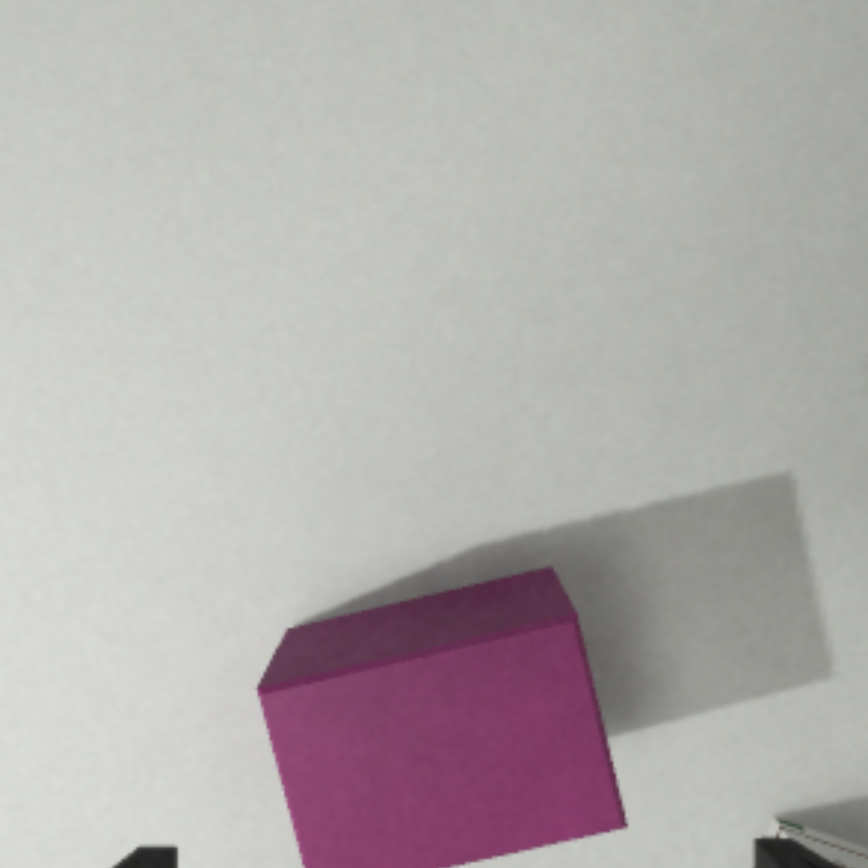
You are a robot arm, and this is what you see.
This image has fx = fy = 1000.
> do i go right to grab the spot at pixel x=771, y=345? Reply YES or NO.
YES
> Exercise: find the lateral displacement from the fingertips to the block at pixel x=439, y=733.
0.001 m left
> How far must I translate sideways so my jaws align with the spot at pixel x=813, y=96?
0.097 m right
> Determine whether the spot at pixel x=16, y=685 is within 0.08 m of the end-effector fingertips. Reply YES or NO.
NO
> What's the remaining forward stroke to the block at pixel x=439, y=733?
0.069 m
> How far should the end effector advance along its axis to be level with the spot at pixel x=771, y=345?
0.109 m
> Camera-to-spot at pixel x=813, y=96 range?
0.259 m
